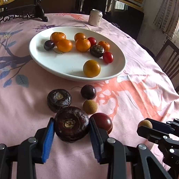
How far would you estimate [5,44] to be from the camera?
0.801 ft

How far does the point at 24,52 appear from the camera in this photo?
0.773 feet

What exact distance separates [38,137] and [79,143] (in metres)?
0.086

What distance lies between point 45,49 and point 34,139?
9.25 inches

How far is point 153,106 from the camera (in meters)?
0.240

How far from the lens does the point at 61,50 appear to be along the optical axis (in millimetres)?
251

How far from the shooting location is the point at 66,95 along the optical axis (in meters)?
0.172

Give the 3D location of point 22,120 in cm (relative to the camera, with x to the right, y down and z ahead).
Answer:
(-10.5, 5.0, 14.0)

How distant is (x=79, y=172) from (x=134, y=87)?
0.749ft

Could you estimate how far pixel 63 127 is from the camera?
0.338 ft

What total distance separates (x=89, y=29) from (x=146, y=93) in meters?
0.362

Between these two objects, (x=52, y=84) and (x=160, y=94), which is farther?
(x=160, y=94)

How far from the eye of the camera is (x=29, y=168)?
1.67 inches

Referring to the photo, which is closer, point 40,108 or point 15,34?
point 40,108

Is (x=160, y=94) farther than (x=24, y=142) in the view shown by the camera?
Yes

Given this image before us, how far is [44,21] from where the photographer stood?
0.422 metres

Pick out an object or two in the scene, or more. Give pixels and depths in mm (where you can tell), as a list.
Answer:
- dark brown water chestnut (71,128)
- drink can (95,17): 454 mm
- wooden chair (175,66)
- dark carved screen stand (10,17): 318 mm
- white plate (54,66)
- red plum (103,122): 143 mm

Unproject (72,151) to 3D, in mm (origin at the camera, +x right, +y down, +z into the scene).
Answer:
(-21, 91, 136)
